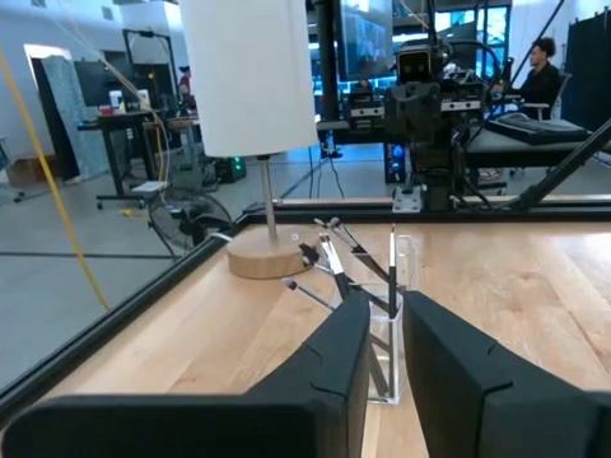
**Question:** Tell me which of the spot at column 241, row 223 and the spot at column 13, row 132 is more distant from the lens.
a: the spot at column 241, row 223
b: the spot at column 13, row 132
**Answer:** b

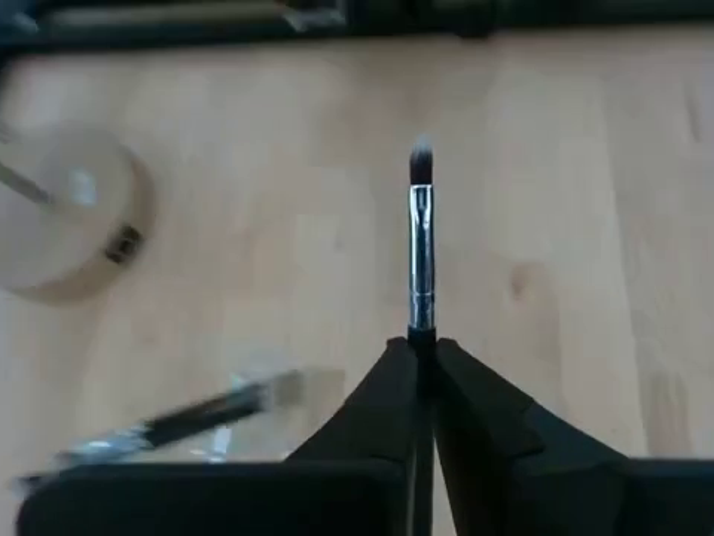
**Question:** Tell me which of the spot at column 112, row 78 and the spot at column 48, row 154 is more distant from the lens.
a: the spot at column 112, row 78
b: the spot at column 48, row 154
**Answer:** a

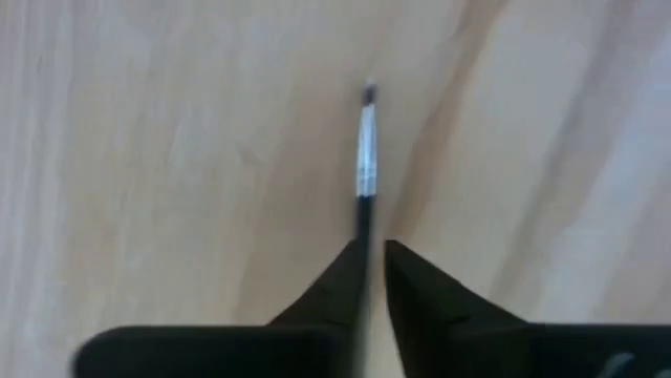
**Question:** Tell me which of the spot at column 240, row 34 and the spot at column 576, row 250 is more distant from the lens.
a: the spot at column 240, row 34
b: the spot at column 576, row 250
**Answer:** b

